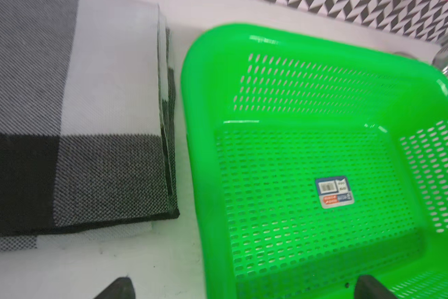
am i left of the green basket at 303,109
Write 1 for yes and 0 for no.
1
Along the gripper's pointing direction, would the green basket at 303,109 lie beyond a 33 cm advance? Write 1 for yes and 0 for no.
0
